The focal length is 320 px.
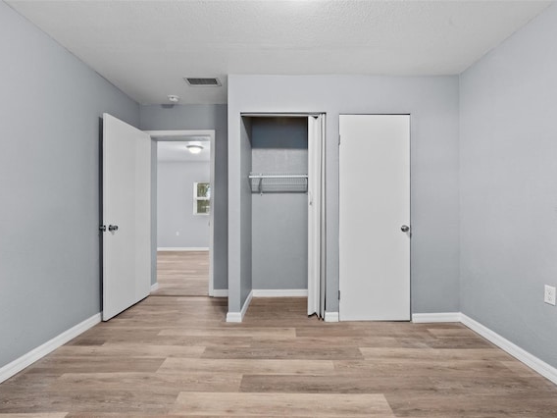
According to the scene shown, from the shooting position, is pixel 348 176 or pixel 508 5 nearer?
pixel 508 5

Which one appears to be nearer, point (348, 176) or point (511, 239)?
point (511, 239)

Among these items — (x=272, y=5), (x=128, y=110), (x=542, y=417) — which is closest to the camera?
(x=542, y=417)

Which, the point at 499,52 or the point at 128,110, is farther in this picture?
the point at 128,110

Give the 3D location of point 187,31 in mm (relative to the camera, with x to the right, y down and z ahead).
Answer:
(-688, -1342, 2428)

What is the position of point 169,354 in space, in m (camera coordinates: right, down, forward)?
(-0.83, 1.11, 2.44)

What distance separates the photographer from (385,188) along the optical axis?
124 inches

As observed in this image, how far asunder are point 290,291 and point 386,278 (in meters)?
1.33

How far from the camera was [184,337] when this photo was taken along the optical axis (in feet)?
9.09

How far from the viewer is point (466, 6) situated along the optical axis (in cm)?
213

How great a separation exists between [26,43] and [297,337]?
3.06m

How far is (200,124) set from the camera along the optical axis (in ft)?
13.6

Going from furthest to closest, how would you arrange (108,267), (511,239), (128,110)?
(128,110) > (108,267) > (511,239)

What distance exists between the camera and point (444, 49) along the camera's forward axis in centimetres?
268

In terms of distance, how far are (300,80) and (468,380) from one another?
2801 mm

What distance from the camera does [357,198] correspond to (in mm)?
3155

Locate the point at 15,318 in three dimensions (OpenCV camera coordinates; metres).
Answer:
(-1.78, 0.74, 2.15)

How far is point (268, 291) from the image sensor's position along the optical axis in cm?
405

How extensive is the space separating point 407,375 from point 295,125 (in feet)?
9.77

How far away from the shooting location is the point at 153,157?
445cm

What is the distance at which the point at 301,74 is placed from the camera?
3.14 meters

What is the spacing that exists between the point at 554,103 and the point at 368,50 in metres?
1.36

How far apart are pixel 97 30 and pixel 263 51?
1272 millimetres
